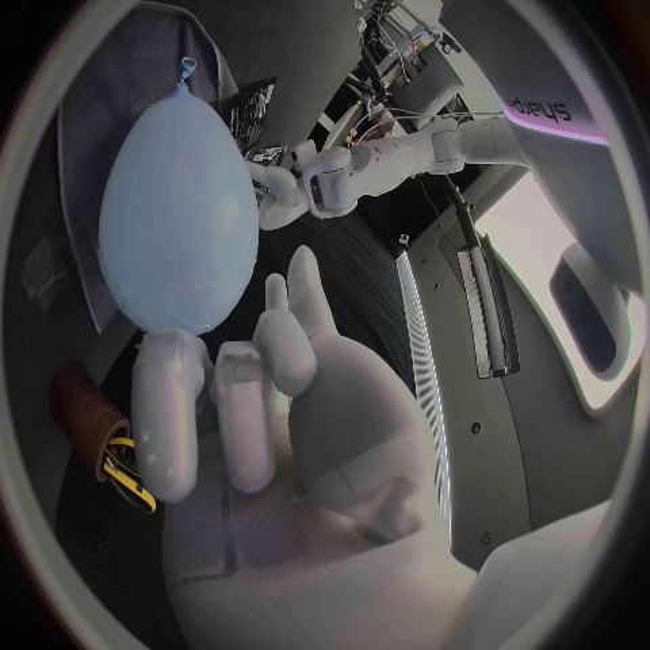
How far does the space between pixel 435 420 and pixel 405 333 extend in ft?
2.864

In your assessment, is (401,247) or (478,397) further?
(401,247)

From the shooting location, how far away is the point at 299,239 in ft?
4.447

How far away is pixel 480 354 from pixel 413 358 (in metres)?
1.433

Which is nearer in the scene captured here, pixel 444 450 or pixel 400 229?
pixel 444 450

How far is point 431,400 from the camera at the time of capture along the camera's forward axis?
1372mm

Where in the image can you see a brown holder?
[79,408]

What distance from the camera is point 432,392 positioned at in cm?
139.8

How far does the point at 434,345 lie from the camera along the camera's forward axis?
5.286ft

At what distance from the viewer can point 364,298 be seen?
63.98 inches

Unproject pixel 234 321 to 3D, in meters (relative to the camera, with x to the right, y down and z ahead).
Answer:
(-0.396, -0.011, 0.791)

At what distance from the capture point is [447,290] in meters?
1.723

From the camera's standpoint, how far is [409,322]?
202.2cm

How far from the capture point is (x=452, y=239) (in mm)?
1892

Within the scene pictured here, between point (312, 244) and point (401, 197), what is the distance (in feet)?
6.072

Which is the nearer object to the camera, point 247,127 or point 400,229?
point 247,127

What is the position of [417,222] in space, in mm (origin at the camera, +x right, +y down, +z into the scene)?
(1535, -1286, 2461)

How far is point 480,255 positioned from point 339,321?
3.010 feet
